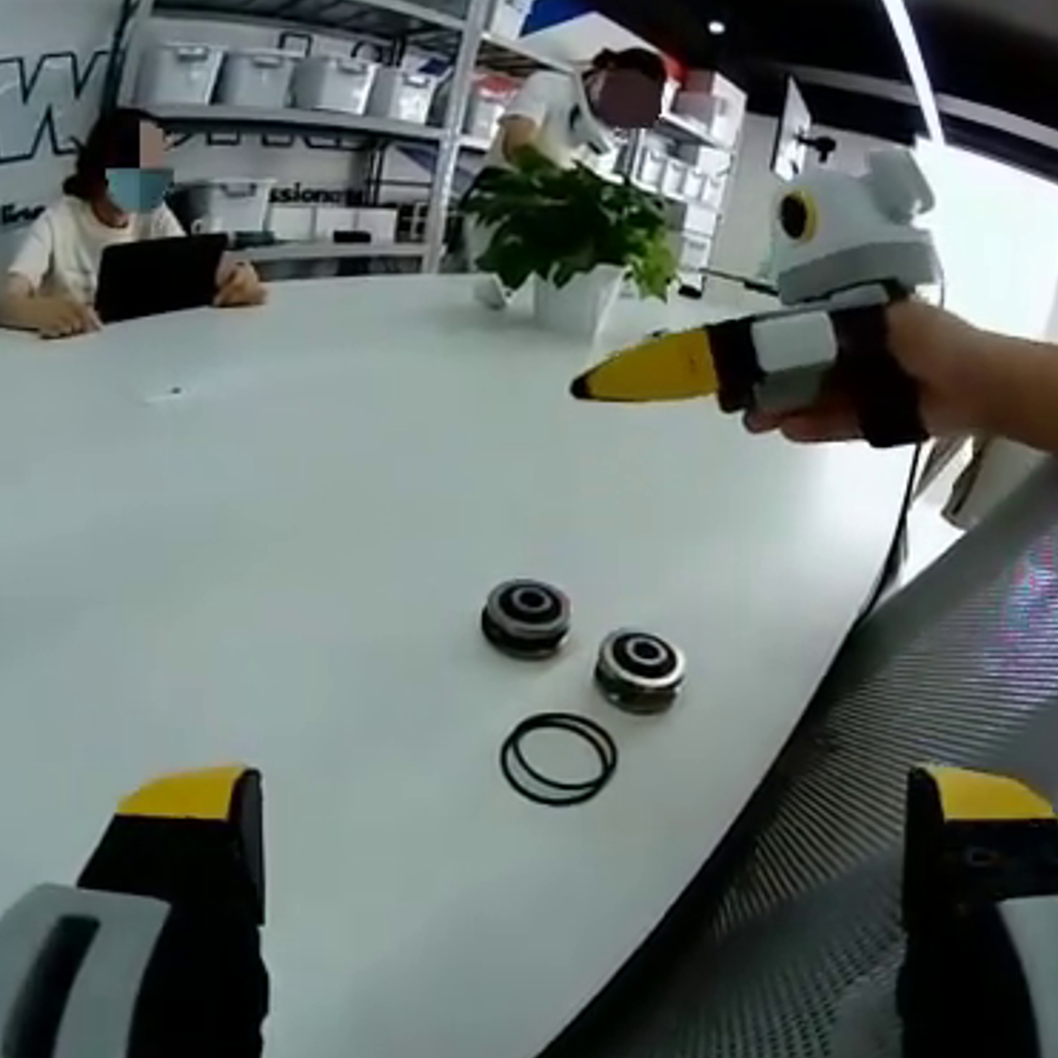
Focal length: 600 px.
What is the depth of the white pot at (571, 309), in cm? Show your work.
Physical size ≈ 12.8 cm
Edges: (534, 302), (611, 302)
Size in pixels = 611 − 534 = 77 px
Distance from the camera = focal length × physical size ÷ size in pixels = 600 × 12.8 ÷ 77 = 99.7 cm
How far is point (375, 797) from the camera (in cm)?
19.4
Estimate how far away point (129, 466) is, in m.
0.347
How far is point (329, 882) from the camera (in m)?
0.157
